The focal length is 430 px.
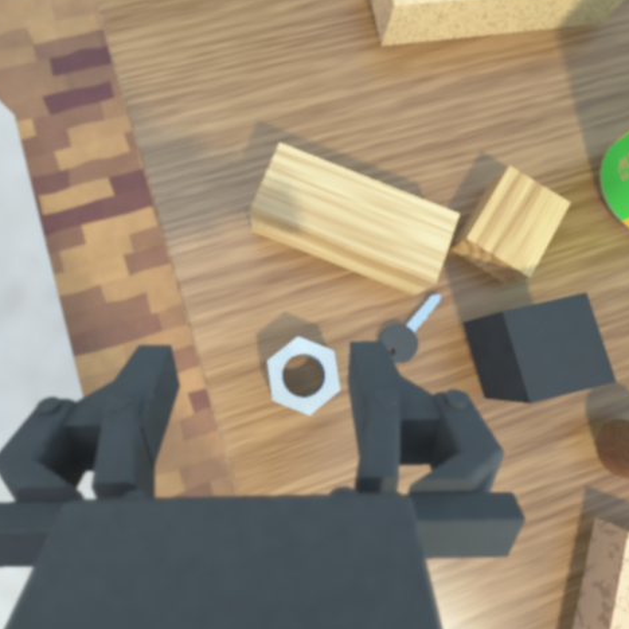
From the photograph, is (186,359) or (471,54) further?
(186,359)

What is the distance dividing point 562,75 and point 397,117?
107 mm

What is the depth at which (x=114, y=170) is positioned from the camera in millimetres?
962

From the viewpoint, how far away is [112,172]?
3.153 ft

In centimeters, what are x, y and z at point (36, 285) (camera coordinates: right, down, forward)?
(-54.6, -5.7, 83.1)

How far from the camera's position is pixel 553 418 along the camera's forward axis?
232 millimetres

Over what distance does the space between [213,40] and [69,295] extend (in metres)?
0.829

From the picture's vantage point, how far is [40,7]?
999 millimetres

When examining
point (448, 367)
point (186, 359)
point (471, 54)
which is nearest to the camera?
point (448, 367)

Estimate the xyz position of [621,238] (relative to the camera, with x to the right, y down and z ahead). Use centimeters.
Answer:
(17.3, -4.3, 25.0)

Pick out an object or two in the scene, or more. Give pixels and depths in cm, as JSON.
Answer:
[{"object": "cube", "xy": [539, 351], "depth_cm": 19.3}, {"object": "nut", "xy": [328, 375], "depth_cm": 20.7}, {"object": "block", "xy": [352, 221], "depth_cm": 20.2}, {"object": "key", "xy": [406, 333], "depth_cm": 22.7}]

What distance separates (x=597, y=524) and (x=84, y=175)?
1071mm

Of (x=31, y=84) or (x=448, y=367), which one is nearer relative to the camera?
(x=448, y=367)

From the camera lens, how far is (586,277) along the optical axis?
9.64 inches

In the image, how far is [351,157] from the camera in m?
0.241

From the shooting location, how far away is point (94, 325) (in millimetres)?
912

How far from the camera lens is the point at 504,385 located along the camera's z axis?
20.7 centimetres

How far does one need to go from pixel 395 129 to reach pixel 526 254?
10.0 cm
